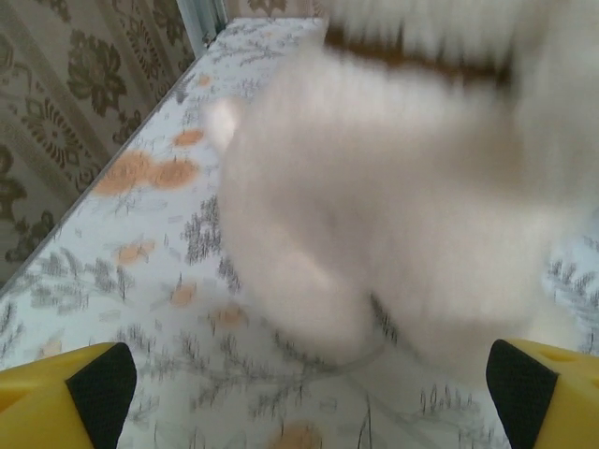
- Please verify whether the lens is less than 0.074 m from the spot at pixel x=224, y=175. (Y/N)
- N.
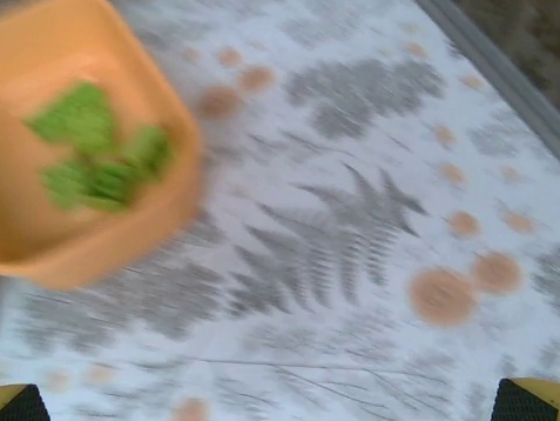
- Please verify whether the lens is less than 0.52 m from the spot at pixel x=392, y=355. (Y/N)
- Y.
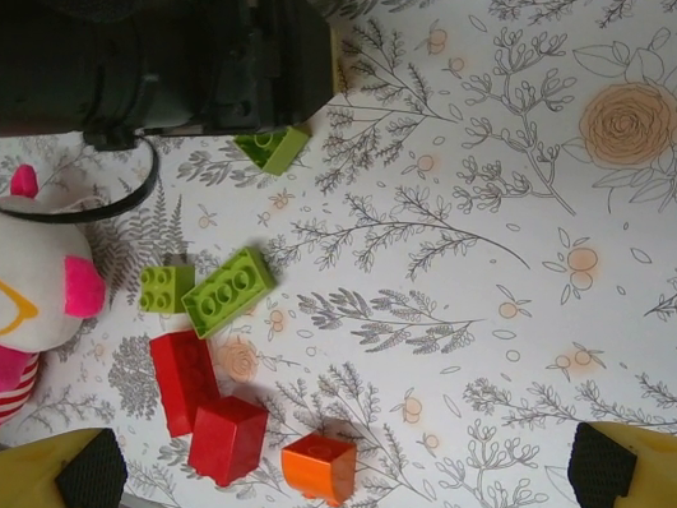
- Please verify whether the lens is less than 0.03 m from the spot at pixel x=669, y=485. (Y/N)
- N.
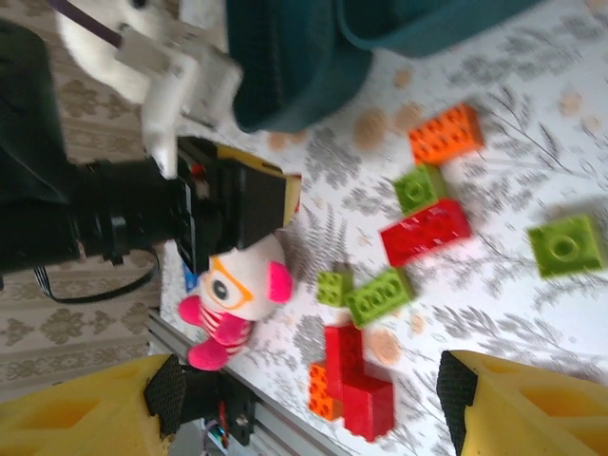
- Please verify whether the lens is less than 0.5 m from the spot at pixel x=327, y=404. (Y/N)
- Y.
